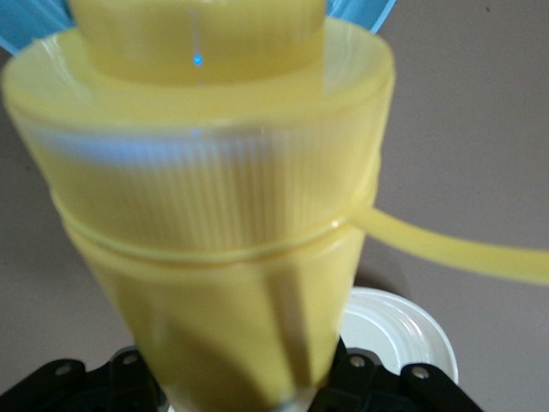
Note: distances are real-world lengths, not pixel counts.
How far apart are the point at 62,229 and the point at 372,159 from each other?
17.3cm

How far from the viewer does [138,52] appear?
0.143 meters

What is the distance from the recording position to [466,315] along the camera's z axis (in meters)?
0.260

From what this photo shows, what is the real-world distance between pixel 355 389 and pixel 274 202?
59 mm

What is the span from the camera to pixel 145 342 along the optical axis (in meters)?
0.100

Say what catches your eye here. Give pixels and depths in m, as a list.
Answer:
- bottle (215, 215): 0.083 m

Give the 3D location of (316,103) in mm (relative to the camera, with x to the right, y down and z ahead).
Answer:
(19, -48, 152)

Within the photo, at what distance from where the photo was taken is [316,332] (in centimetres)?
11.2

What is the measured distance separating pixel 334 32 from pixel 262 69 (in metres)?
0.041

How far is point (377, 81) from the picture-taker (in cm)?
18.7

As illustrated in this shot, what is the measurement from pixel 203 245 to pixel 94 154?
0.139ft

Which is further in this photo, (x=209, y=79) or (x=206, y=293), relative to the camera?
(x=209, y=79)

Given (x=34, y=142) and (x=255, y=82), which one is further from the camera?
(x=255, y=82)

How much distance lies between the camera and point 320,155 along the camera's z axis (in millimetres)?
149

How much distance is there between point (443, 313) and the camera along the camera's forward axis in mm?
253

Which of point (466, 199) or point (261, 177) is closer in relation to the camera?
point (261, 177)

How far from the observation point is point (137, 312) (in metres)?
0.092

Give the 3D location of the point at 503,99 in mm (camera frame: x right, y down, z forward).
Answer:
(147, -70, 213)
